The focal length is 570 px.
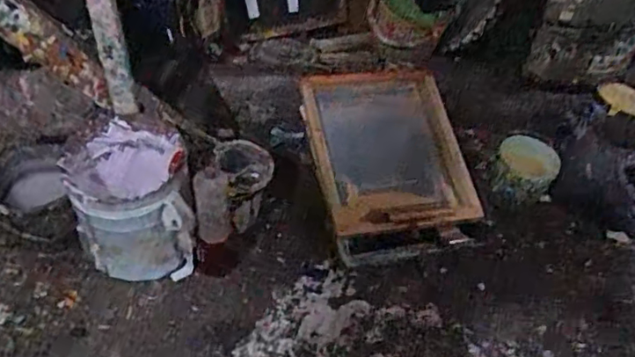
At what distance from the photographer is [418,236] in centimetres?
164.8

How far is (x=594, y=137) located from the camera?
6.304ft

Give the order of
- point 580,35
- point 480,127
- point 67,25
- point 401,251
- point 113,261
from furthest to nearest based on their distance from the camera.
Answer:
point 480,127 > point 580,35 > point 401,251 > point 113,261 > point 67,25

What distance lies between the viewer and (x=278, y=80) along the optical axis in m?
1.82

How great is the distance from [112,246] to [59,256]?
0.19 m

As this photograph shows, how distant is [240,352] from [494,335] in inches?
26.35

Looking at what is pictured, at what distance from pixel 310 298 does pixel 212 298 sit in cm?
26.4

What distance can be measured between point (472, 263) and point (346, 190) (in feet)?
1.39

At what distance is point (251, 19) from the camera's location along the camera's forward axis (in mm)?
2017

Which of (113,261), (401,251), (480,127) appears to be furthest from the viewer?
(480,127)

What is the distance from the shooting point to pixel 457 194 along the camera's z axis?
5.770 ft

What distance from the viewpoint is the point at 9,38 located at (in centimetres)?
127.2

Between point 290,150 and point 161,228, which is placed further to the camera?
point 290,150

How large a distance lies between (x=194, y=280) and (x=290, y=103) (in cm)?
63.6

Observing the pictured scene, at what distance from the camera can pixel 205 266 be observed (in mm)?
1555

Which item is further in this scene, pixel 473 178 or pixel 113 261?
pixel 473 178

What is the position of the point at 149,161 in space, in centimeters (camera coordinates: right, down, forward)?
(-44.6, -4.5, 150.7)

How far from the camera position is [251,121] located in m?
1.85

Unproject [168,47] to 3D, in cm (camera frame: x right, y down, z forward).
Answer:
(-45.9, -40.2, 175.5)

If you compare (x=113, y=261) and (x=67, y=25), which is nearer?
(x=67, y=25)

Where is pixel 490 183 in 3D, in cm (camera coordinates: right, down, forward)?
(52.2, 1.5, 172.1)

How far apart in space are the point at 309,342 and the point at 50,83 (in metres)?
1.05

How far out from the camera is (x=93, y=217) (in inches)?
52.30
